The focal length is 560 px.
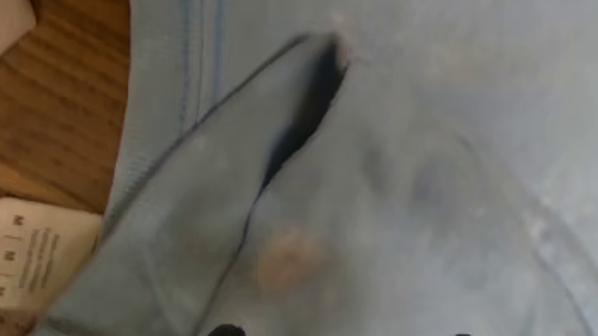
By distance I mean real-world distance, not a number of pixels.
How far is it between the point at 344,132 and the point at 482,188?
1.64 inches

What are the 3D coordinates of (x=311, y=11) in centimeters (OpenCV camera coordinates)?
(0.3, -3.9, 13.9)

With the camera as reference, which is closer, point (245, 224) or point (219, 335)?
point (219, 335)

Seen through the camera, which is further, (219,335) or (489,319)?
(489,319)

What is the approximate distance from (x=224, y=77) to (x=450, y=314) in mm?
88

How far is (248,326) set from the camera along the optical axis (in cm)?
14.6

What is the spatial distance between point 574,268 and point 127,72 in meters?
0.132

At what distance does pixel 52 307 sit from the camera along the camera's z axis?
0.142 m

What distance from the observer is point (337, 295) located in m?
0.147

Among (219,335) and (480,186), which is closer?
(219,335)

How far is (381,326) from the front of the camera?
0.149m

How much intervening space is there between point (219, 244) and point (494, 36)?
9.0cm

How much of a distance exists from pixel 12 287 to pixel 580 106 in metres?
0.153

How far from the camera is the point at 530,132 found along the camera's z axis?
14.7 centimetres

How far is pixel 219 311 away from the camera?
14.5 centimetres

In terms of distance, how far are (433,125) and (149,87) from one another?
72mm

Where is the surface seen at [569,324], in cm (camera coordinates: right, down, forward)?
(7.9, 4.6, 15.5)

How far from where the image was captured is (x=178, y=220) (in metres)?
0.142

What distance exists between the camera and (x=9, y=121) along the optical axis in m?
0.136

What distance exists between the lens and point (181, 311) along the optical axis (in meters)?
0.145

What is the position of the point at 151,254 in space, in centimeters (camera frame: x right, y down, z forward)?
(-3.6, 2.2, 14.2)
